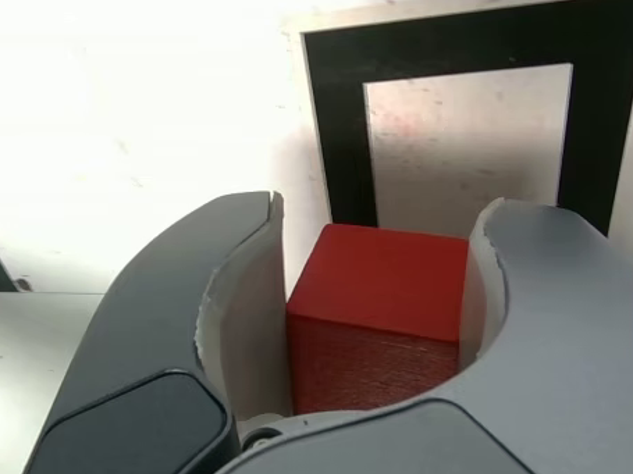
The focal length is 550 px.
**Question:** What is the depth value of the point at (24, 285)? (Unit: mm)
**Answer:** Around 267 millimeters

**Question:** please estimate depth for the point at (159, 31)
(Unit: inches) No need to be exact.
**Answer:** Around 7 inches

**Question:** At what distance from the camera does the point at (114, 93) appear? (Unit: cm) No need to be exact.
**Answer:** Around 20 centimeters

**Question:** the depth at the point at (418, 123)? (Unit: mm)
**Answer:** Around 184 millimeters

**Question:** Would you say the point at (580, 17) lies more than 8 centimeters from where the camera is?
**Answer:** Yes

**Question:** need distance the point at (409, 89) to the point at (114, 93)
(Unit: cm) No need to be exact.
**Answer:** Around 11 centimeters

